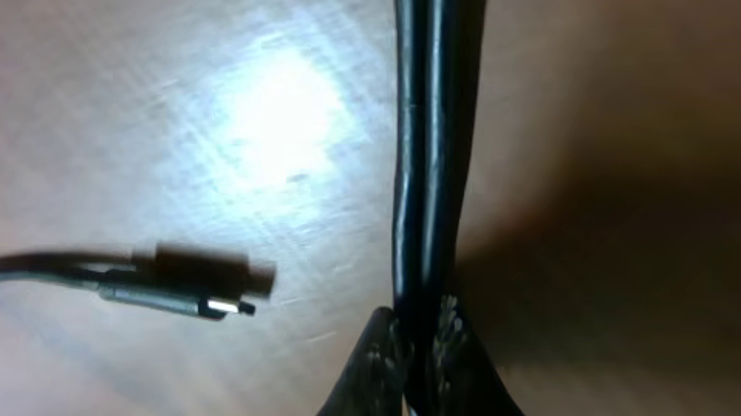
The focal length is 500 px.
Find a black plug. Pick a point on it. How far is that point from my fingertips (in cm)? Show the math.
Where the fingertips would meet: at (404, 356), depth ≈ 9.5 cm
Black plug: at (187, 282), depth ≈ 10.9 cm
Ahead = object depth - fingertip depth = 10.9 - 9.5 = 1.4 cm
Right of the fingertips ≈ -4.7 cm
Down from the fingertips ≈ -1.1 cm
Straight-line distance = √(ahead² + right² + down²) = √(1.4² + (-4.7)² + (-1.1)²) = 5.0 cm
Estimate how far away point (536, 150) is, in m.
0.081
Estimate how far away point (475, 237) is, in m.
0.089
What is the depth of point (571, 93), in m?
0.077
